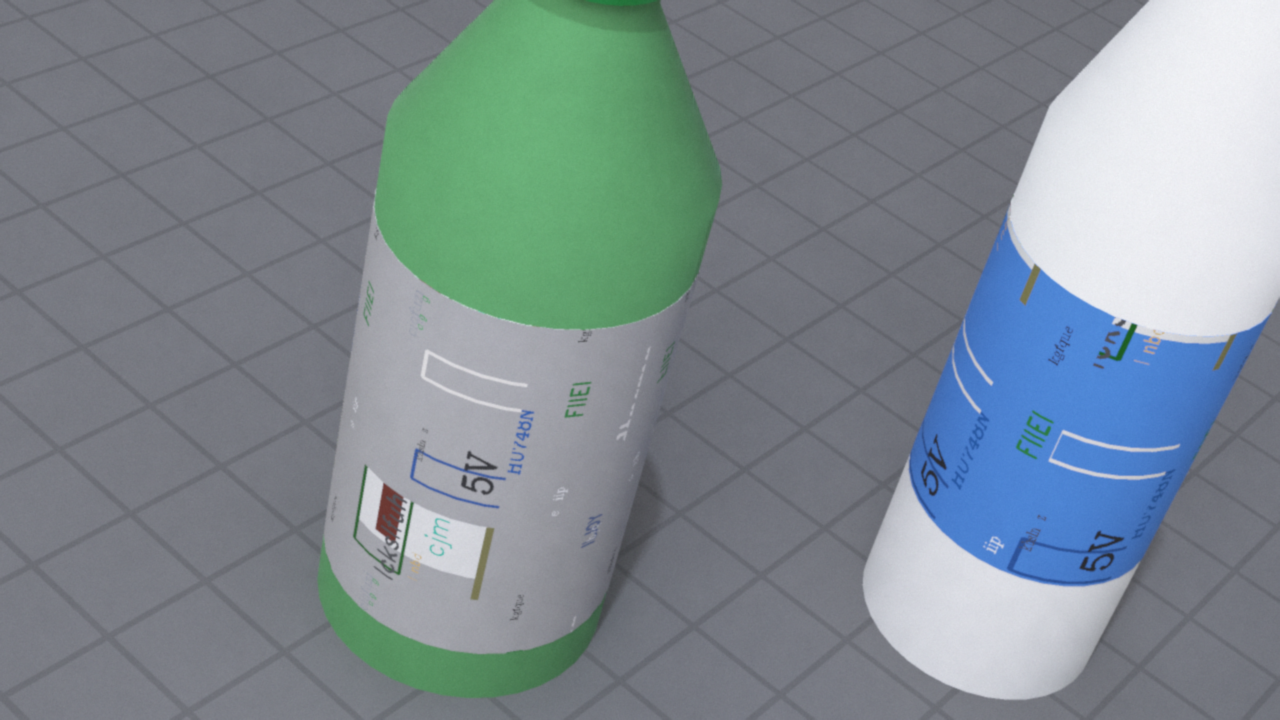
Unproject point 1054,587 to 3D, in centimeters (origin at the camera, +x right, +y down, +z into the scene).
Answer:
(9.5, 5.2, 45.0)

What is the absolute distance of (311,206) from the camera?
568 mm

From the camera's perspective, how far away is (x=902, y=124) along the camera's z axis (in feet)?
2.21

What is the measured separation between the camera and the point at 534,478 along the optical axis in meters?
0.40

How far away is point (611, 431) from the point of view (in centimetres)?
39.9

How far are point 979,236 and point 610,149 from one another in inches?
11.49

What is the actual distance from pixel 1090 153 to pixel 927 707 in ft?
0.48

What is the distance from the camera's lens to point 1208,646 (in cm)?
50.4

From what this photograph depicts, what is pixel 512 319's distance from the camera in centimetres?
37.2

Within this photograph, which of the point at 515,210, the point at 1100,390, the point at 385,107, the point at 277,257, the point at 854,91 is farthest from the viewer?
the point at 854,91

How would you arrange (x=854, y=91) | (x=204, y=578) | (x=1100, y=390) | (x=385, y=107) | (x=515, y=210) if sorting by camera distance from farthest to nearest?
(x=854, y=91)
(x=385, y=107)
(x=204, y=578)
(x=1100, y=390)
(x=515, y=210)

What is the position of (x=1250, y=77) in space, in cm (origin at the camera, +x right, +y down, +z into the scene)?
(11.7, -5.4, 37.8)

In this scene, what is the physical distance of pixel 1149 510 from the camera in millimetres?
441

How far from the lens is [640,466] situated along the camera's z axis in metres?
0.42

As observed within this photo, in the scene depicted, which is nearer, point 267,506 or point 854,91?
point 267,506

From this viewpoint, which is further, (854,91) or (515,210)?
(854,91)

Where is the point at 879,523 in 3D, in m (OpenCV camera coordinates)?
(0.063, 0.043, 0.514)

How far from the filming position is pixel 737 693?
18.04 inches

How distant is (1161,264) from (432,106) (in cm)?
14.8

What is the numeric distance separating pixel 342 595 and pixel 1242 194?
210 millimetres

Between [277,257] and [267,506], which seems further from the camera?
[277,257]

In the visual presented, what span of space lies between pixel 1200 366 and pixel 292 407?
225 mm

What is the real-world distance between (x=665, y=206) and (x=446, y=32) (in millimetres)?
306
